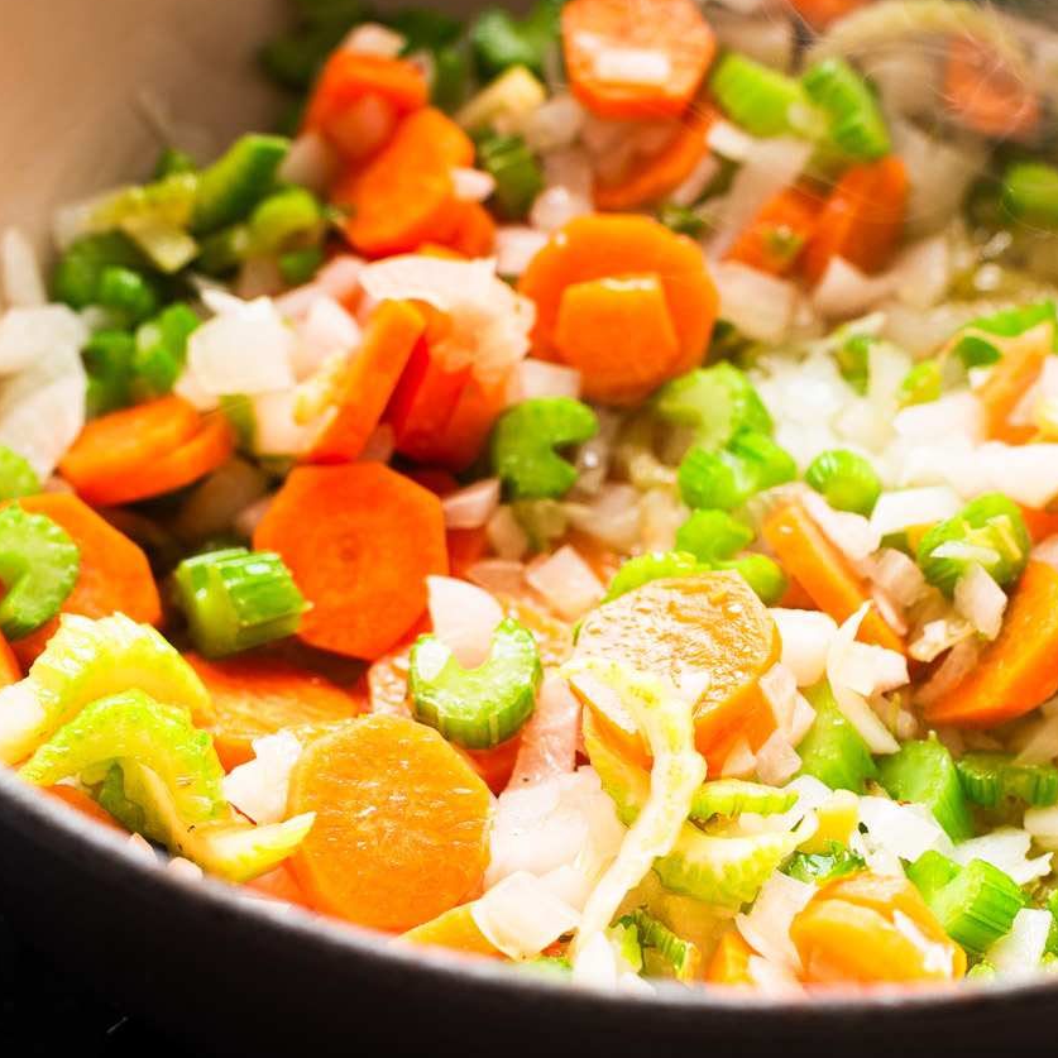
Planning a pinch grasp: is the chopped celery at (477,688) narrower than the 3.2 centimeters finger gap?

yes

